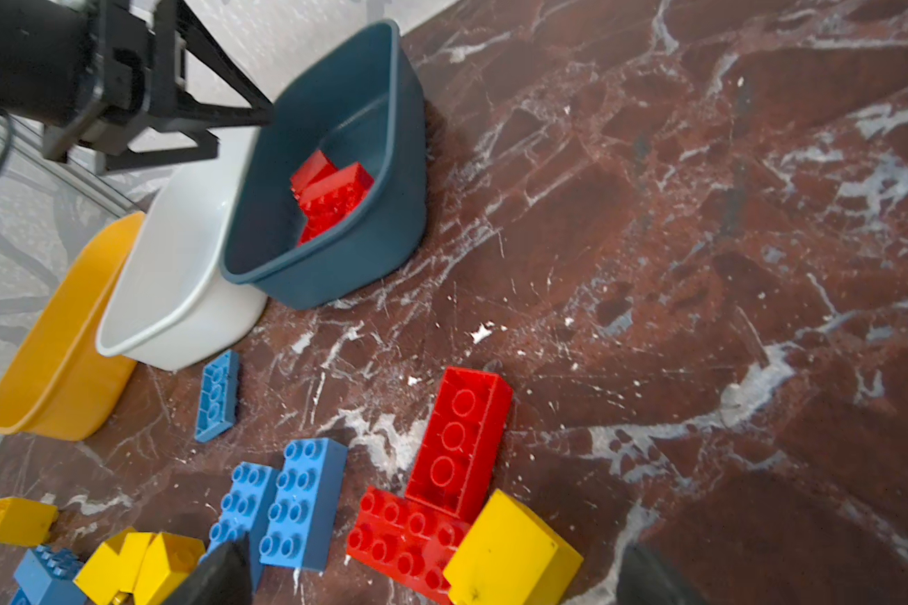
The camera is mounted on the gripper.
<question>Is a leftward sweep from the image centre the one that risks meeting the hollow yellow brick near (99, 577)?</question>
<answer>yes</answer>
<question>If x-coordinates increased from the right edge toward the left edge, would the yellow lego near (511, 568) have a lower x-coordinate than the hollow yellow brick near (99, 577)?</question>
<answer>yes</answer>
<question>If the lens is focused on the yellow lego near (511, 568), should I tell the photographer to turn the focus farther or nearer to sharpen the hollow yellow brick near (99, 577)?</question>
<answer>farther</answer>
